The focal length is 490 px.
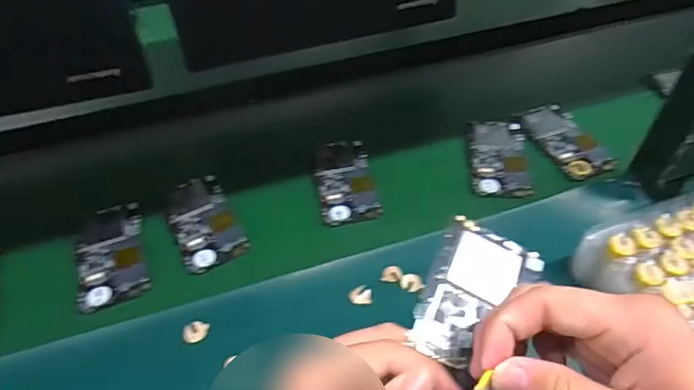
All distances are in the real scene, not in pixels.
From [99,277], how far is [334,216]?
24.0 cm

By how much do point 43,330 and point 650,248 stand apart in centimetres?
54.4

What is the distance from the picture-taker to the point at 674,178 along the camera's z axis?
49.5 cm

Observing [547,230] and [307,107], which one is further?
[307,107]

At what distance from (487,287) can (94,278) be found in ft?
1.241

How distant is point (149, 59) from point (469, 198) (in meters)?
0.412

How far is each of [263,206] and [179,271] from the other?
0.354 ft

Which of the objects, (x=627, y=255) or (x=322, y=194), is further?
(x=322, y=194)

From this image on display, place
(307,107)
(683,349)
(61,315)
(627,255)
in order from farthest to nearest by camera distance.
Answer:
(307,107), (61,315), (627,255), (683,349)

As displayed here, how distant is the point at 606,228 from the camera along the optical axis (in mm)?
436

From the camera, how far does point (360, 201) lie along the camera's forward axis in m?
0.536

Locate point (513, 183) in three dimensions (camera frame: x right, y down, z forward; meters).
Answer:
(0.187, -0.013, 0.555)

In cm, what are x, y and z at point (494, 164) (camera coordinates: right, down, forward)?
(17.2, -3.6, 57.7)

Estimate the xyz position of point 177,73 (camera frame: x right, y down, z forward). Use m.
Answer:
(-0.212, -0.151, 0.617)

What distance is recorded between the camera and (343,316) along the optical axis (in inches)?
17.91

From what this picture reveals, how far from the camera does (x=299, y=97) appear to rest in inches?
28.06

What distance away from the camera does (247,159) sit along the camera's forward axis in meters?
0.712

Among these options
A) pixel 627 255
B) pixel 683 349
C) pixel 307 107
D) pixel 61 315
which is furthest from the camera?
pixel 307 107

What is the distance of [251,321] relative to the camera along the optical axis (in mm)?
445

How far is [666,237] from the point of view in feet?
1.384

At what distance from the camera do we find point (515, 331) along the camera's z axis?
23.7cm

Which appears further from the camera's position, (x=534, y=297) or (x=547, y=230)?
(x=547, y=230)

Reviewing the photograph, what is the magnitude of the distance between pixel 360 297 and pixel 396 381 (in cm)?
21.1
